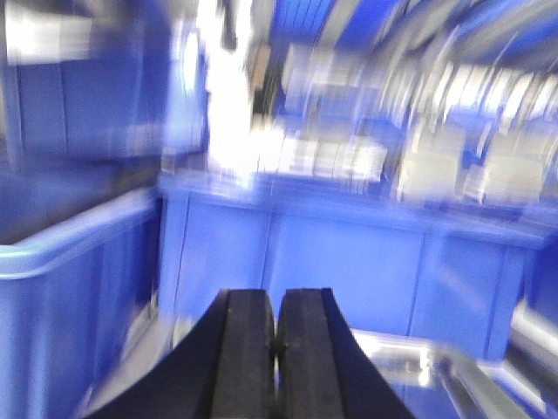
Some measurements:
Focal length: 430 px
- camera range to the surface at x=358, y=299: 56.6 cm
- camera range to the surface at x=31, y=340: 28.9 cm
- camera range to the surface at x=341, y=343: 9.1 cm
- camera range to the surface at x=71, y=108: 68.4 cm
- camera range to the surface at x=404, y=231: 55.6 cm
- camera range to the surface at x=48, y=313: 29.3 cm
